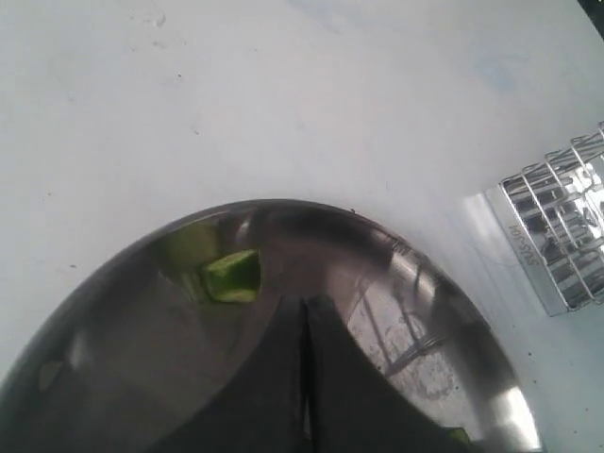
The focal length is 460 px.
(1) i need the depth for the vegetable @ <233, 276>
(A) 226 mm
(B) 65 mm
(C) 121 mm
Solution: (A) 226 mm
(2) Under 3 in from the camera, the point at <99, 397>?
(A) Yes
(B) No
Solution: (B) No
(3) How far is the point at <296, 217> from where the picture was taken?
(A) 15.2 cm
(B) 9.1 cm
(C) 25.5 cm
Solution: (C) 25.5 cm
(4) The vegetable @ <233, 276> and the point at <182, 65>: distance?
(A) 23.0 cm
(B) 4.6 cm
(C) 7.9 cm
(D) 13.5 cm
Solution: (D) 13.5 cm
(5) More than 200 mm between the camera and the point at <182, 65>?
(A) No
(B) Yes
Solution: (B) Yes
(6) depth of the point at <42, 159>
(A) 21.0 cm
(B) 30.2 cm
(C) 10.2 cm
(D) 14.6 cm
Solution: (A) 21.0 cm
